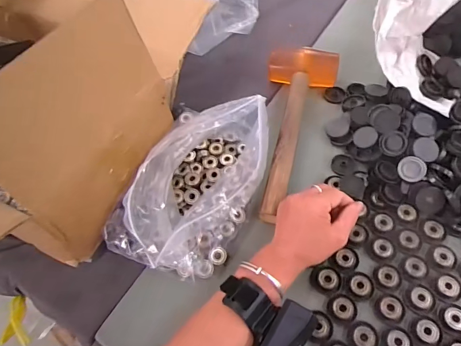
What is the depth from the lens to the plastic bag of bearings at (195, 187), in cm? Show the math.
Edges: (256, 95), (171, 270)
True size parallel to the image plane ~ 23.3 cm
Size in the image = sqrt((256 - 171)**2 + (270 - 95)**2) = 195 px
Focal length ~ 350 px
Depth = focal length * true size / size in the image = 350 * 23.3 / 195 = 41.8 cm
